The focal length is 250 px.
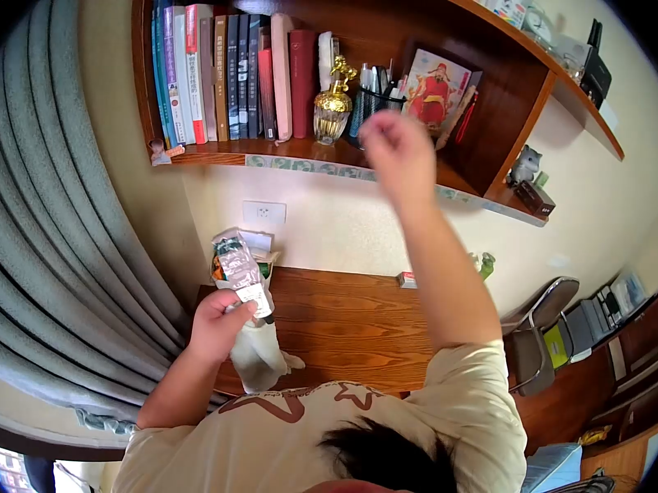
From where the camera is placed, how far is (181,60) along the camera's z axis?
0.763 ft

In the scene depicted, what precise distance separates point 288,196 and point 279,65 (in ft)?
1.320

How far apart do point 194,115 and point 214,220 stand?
45.3cm

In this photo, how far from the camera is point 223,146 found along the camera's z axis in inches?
14.36

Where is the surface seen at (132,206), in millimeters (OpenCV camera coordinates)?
(-500, -112, 496)

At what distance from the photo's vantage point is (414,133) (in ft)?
0.807

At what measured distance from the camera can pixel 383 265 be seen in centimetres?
87.4

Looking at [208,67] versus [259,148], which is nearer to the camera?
[208,67]

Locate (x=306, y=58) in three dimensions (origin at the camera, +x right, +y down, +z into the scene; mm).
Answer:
(-31, -289, 303)

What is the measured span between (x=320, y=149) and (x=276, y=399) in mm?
397

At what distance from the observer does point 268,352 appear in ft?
1.200

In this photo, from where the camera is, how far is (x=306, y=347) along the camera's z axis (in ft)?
2.406

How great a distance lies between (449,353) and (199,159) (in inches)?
18.00

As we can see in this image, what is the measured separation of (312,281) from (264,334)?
550 mm

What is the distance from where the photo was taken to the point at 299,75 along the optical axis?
0.311 m

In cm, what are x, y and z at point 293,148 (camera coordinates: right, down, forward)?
(-5.8, -16.6, 39.9)

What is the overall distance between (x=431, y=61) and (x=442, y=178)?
0.860 ft

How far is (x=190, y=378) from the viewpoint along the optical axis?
260mm

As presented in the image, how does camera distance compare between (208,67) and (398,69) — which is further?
(398,69)

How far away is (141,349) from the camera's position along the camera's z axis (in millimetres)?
412
